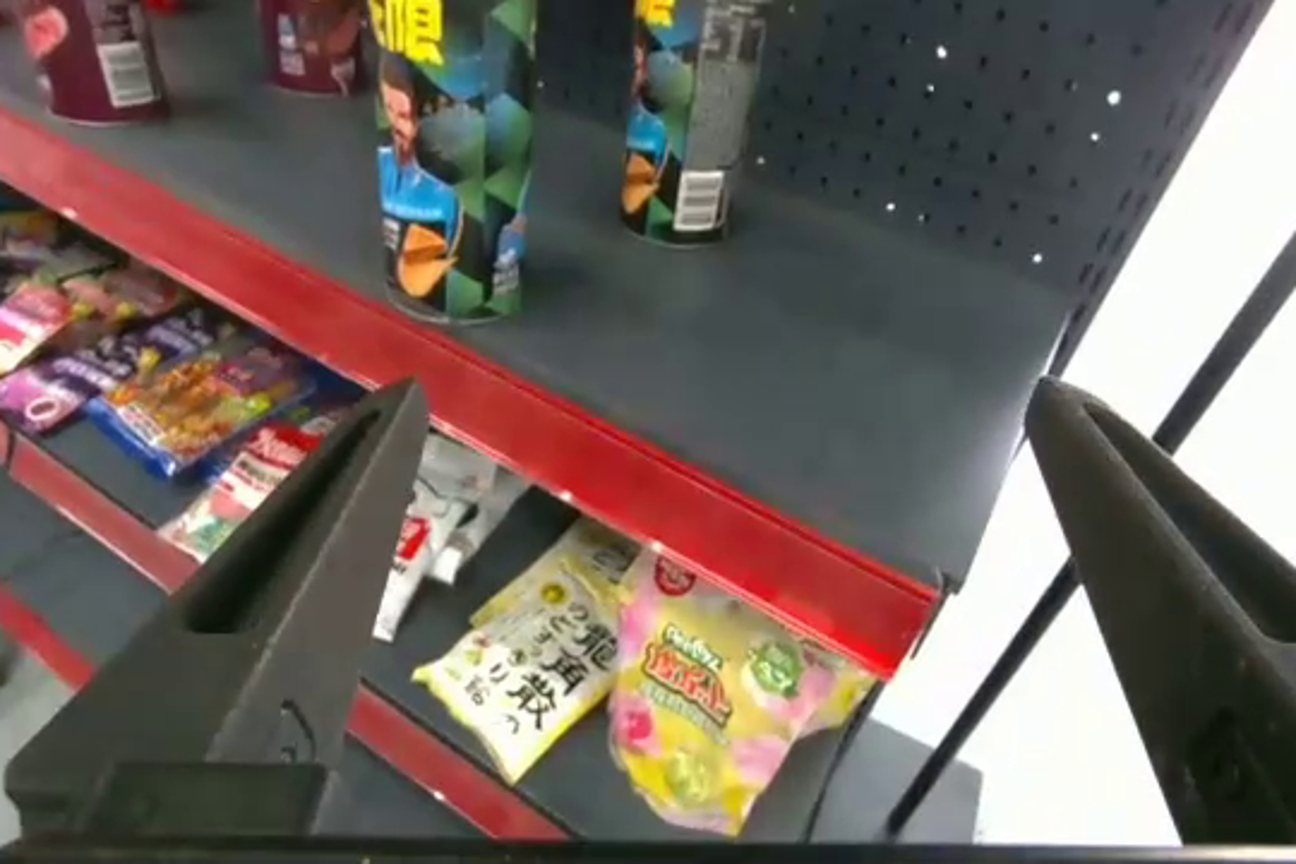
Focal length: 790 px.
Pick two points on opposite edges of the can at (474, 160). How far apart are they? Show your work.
Physical size ≈ 6.3 cm
Edge pixels: (378, 160), (529, 160)
Size in pixels = 529 - 378 = 151 px
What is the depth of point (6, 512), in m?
1.25
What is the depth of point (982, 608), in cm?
111.0
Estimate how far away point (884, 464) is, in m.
0.33
